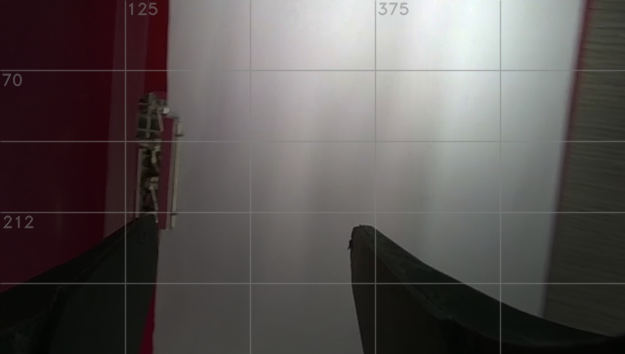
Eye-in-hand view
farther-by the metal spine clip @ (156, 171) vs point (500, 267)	63 mm
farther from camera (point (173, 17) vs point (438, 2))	point (173, 17)
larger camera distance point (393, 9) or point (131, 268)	point (393, 9)
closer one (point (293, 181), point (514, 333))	point (514, 333)
